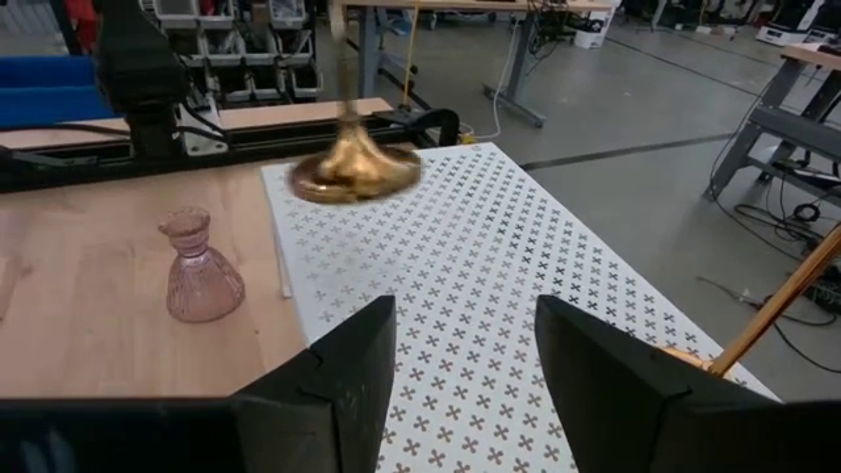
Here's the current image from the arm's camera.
How far past the fingertips, in the pointing direction, is the pink vase (m)? Just the number. 0.237
From the wrist camera, does the pink vase show up left or right of the gripper? left
Determine the axial distance between the fingertips and the gold holder at 810,270. [m] Just the number. 0.038
In order to align with the gold holder at 810,270, should the arm translate left or right? right
